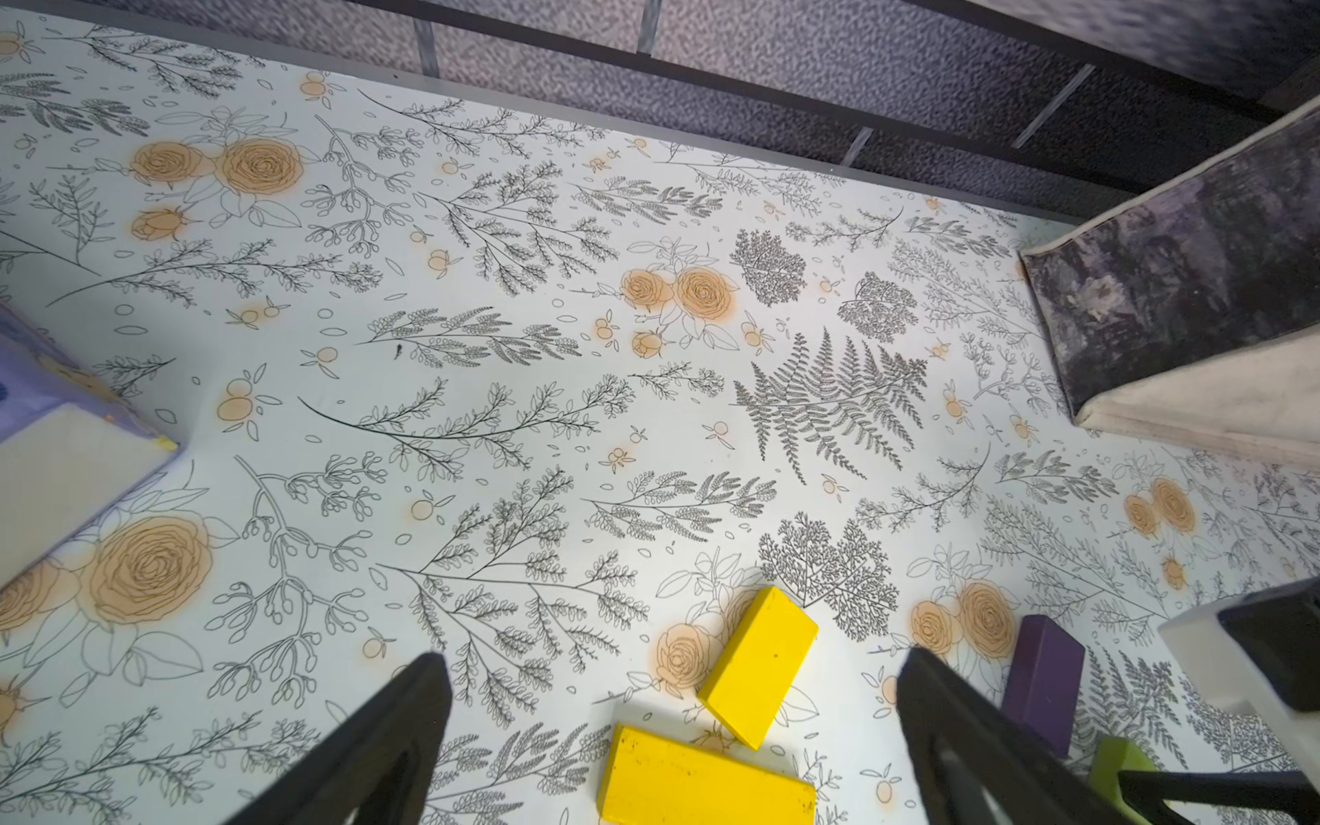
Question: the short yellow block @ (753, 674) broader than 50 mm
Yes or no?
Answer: No

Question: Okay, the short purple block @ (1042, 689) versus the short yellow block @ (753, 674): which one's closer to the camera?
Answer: The short yellow block is nearer.

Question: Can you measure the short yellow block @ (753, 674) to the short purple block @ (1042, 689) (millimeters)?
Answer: Best guess: 169 mm.

